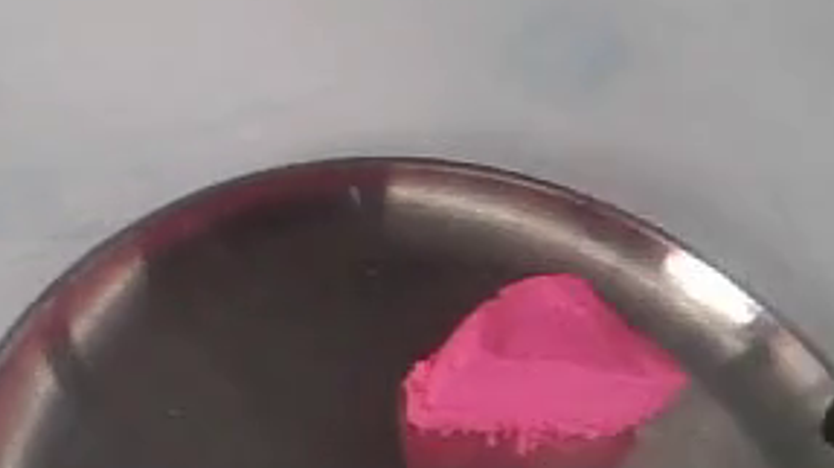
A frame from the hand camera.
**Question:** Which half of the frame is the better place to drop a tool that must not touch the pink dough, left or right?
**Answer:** left

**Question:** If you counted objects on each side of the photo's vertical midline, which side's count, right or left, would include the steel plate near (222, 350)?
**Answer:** left

